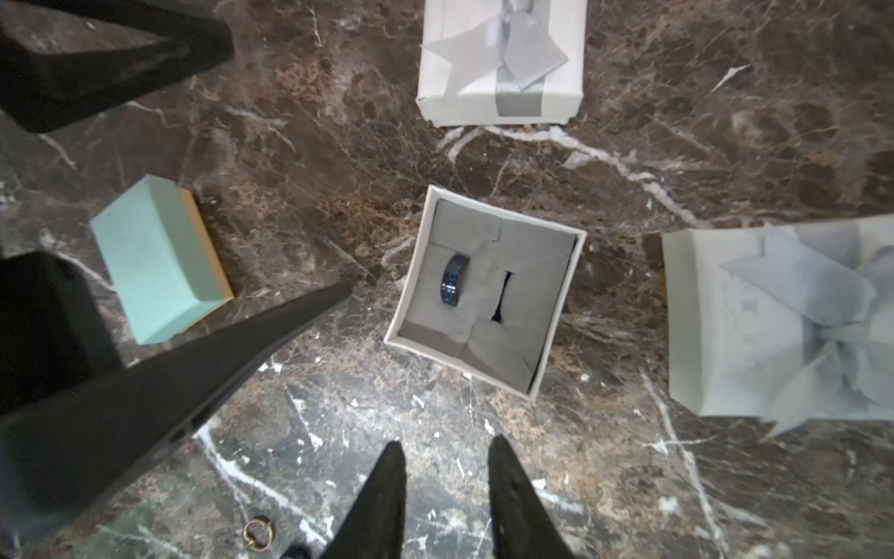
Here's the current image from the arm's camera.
### The teal box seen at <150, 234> on the left side of the tool?
yes

### Relative move from jaws to the grey bow seen at <799, 270> (centimeters)? Positive means right and up and forward.
(13.6, 3.6, 4.8)

### How far does the TCP still need to travel forward to reach the level of the teal box (centimeters)?
10.7

